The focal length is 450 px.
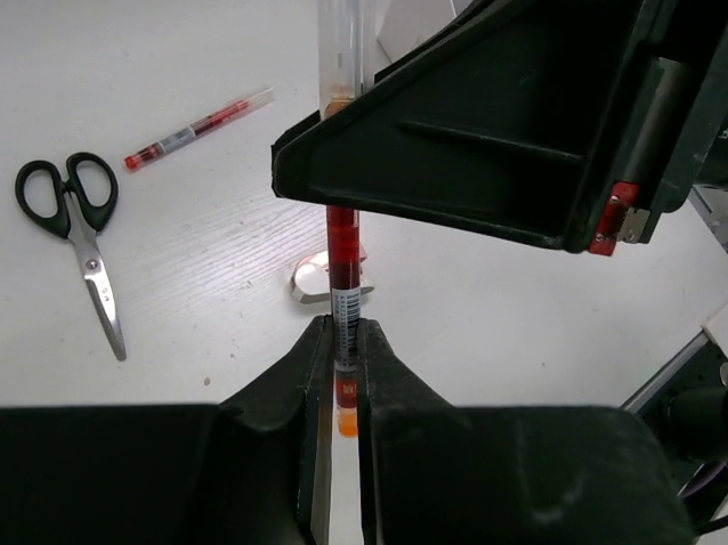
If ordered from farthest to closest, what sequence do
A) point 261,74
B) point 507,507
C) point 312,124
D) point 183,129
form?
point 261,74 > point 183,129 > point 312,124 > point 507,507

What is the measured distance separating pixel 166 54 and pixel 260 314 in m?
0.24

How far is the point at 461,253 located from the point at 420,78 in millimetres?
311

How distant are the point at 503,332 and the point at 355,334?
29.3 centimetres

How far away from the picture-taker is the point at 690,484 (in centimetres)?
40.4

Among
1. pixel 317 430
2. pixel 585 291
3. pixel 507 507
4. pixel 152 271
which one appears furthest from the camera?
pixel 585 291

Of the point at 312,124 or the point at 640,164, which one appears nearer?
the point at 640,164

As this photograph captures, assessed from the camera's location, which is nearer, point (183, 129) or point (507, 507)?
point (507, 507)

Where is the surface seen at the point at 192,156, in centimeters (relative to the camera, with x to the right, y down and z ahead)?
(-14.0, -9.4, 36.5)

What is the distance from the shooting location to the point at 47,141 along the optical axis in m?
0.34

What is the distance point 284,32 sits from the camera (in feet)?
1.42

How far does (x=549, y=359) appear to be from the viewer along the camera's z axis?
0.41 m

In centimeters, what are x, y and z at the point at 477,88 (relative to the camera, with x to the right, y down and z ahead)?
(2.9, -4.7, 11.4)

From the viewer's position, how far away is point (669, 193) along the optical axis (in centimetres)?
10.9

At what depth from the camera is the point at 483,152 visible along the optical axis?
11.9 centimetres

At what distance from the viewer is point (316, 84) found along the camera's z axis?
0.42 metres

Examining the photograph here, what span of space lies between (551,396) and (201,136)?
0.38m

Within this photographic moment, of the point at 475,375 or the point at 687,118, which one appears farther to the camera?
the point at 475,375

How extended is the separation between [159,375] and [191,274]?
0.251 feet

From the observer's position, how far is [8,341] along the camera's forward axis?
288mm

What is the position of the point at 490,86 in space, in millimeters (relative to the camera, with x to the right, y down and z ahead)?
(32, -48, 114)

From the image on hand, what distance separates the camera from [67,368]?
0.962 ft

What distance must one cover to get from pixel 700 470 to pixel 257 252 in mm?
453
